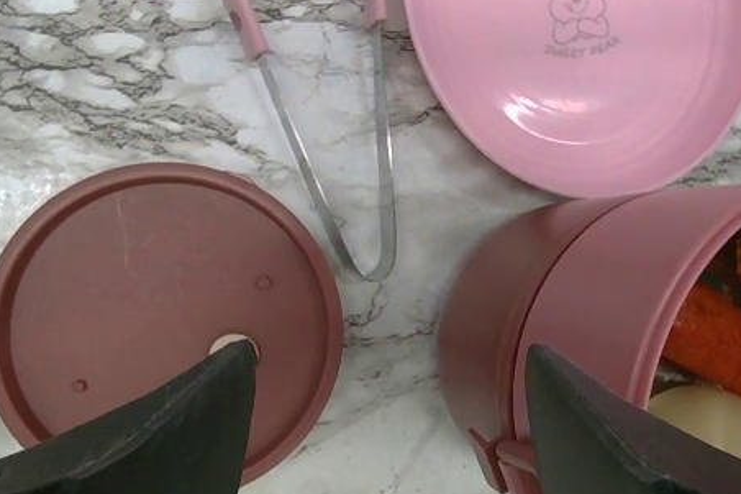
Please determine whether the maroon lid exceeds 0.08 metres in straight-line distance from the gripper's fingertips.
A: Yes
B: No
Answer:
A
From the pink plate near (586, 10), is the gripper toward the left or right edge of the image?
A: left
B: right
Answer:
A
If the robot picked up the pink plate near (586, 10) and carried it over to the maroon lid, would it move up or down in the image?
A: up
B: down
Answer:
B
